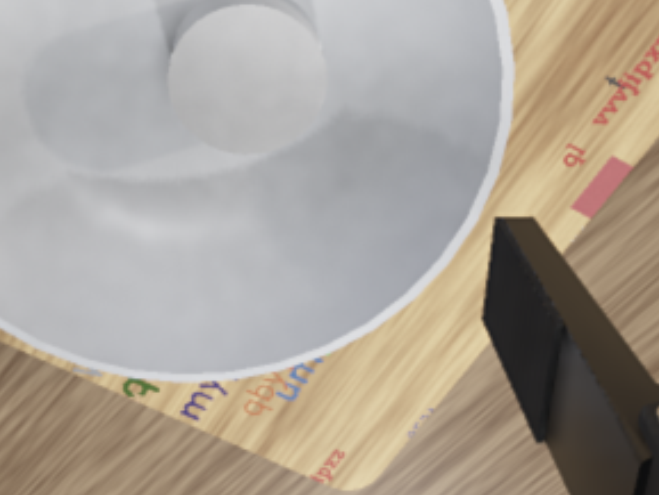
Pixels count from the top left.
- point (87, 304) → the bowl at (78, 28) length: 8.6 centimeters
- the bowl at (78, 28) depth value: 25.7 centimeters
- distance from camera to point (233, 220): 29.3 centimeters
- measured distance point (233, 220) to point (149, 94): 5.0 centimeters
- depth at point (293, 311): 29.0 centimeters
